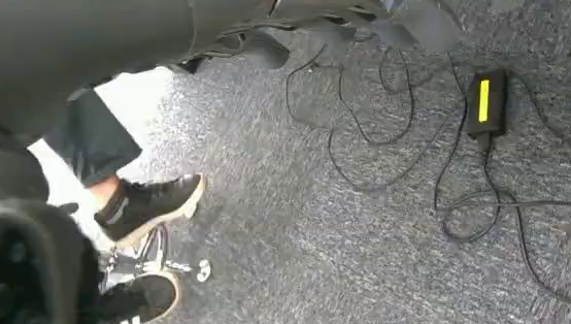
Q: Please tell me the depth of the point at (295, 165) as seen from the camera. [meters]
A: That's 1.015m.
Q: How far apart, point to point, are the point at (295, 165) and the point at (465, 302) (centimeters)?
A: They're about 51.3cm apart.
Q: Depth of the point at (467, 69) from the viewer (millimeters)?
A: 770mm from the camera.
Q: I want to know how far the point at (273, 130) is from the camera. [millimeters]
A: The depth is 1136mm.
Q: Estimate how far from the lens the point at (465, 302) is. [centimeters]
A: That's 60.4cm.
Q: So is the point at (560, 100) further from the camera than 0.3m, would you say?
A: yes
